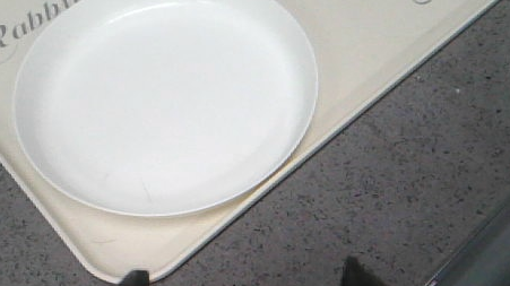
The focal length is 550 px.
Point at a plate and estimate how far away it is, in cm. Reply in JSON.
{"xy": [164, 97], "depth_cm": 35.1}
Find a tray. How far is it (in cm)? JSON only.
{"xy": [378, 3], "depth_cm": 38.3}
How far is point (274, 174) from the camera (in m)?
0.317
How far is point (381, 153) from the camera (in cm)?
33.0
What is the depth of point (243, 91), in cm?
35.0
